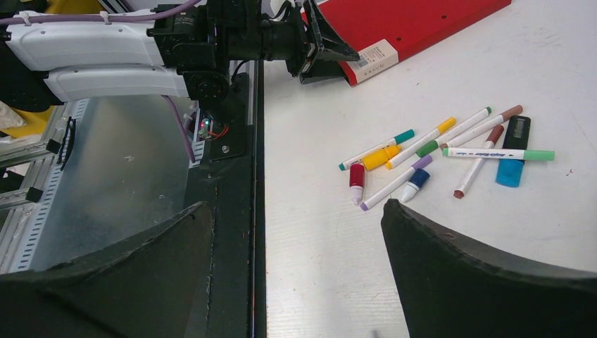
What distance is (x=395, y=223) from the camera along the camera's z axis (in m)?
0.13

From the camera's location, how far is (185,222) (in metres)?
0.12

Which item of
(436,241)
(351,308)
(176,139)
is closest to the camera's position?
(436,241)

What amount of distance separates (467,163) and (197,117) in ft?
1.60

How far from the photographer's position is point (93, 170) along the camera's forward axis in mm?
639

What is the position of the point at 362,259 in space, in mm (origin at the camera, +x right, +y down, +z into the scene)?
(84, 116, 402)

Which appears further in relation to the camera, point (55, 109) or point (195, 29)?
point (55, 109)

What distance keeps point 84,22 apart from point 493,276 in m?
0.50

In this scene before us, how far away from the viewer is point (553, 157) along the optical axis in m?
0.36

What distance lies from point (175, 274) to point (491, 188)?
1.347 feet

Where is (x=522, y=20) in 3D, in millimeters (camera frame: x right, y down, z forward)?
(363, -247, 490)

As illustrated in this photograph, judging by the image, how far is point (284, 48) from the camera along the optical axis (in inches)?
18.33

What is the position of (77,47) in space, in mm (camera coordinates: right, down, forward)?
(-290, -162, 393)

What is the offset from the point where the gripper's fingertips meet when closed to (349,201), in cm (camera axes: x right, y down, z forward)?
(7.5, 2.5, 29.3)

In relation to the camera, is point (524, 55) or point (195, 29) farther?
point (524, 55)

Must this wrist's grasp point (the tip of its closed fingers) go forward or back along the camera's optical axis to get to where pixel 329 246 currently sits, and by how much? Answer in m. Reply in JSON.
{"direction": "forward", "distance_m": 0.273}

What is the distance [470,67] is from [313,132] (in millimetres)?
270

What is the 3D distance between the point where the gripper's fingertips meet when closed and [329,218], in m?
0.30

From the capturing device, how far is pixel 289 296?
0.41m

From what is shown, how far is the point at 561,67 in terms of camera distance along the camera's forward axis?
434 mm

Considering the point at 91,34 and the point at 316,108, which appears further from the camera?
the point at 316,108

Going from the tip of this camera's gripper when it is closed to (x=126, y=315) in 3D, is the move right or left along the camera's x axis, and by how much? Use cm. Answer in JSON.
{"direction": "left", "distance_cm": 4.2}

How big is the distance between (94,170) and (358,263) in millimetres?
577

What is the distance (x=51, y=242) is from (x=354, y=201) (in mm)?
590

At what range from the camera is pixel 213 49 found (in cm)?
41.6

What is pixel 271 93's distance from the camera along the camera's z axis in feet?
1.92

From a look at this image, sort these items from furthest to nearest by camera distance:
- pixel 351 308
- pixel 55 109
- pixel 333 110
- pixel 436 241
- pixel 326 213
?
1. pixel 55 109
2. pixel 333 110
3. pixel 326 213
4. pixel 351 308
5. pixel 436 241
